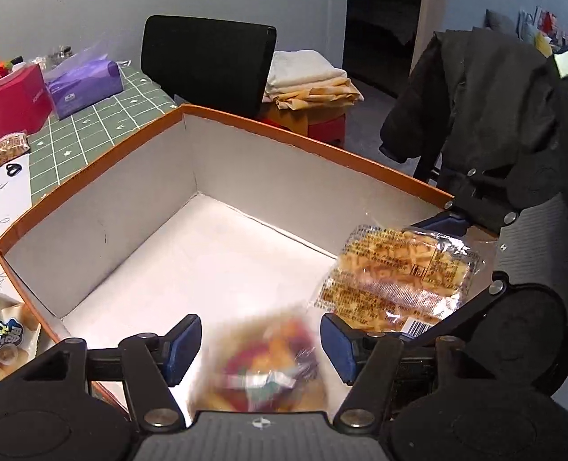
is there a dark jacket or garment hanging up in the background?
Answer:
Yes, a dark garment is draped on the right side of the background.
Is the orange box located at x=98, y=180 more distant from the camera than 10 cm? Write 1 for yes and 0 for no.
Answer:
1
Say which is more distant from the camera: the surface at x=218, y=80 or the surface at x=108, y=277.
Answer:
The surface at x=218, y=80
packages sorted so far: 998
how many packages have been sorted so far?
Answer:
998 packages
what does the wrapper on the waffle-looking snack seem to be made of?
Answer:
It looks like clear plastic film.
please estimate depth for the red box located at x=15, y=100
Answer in cm.
Answer:
~43.4 cm
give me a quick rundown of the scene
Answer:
An open box with a white interior and an orange-brown rim fills most of the view, with a packaged snack near its right side and a blurry, colorful package between the gripper fingers. Behind it are a green gridded mat, a purple pack, a black chair back and a stack of folded cloth. A dark garment hangs on the right.
Hey, which is nearer the camera, the surface at x=373, y=0 or the surface at x=100, y=43?
Answer:
The surface at x=100, y=43
